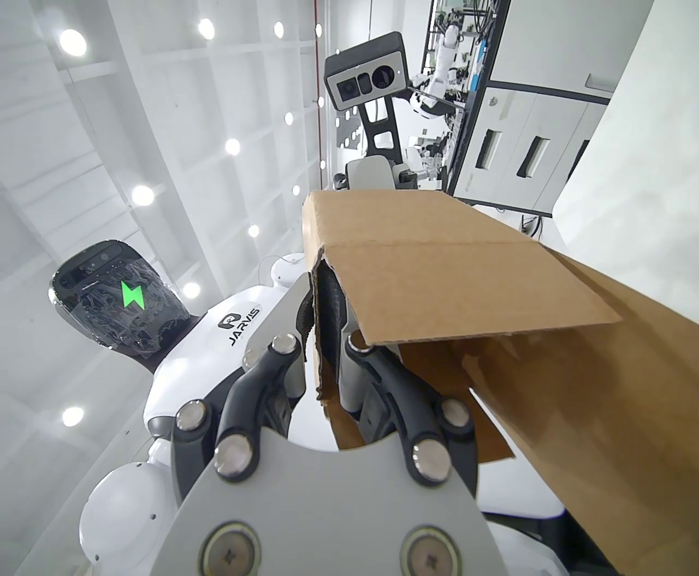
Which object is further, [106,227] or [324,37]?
[324,37]

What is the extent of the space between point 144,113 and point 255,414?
409.8 centimetres

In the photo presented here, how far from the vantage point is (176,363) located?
392 millimetres

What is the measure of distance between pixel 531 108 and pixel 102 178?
382.4 centimetres

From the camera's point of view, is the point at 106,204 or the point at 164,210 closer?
the point at 106,204

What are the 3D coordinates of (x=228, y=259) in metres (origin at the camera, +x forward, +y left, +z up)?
(4.405, 1.874, 0.353)

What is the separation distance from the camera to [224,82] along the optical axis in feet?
12.028

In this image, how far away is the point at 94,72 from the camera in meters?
2.433

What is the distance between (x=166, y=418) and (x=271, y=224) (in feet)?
16.807

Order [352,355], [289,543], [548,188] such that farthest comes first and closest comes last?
1. [548,188]
2. [352,355]
3. [289,543]

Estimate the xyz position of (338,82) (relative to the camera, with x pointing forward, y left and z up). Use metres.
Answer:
(0.207, 0.000, 0.162)

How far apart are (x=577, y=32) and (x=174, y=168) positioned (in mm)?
3999

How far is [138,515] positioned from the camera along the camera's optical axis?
280 mm

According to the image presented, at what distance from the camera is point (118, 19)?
2.375m

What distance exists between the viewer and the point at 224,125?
151.26 inches

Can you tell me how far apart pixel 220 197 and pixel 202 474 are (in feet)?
15.035

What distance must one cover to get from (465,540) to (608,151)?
26.23 inches

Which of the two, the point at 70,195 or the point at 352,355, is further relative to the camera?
the point at 70,195

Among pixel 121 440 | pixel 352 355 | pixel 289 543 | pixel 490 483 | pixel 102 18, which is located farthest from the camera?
pixel 121 440

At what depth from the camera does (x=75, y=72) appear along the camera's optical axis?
7.516 ft

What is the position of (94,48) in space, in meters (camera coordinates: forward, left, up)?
(2.355, 2.490, 2.382)

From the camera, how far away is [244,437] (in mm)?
62

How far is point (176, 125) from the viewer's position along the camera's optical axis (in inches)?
127.73
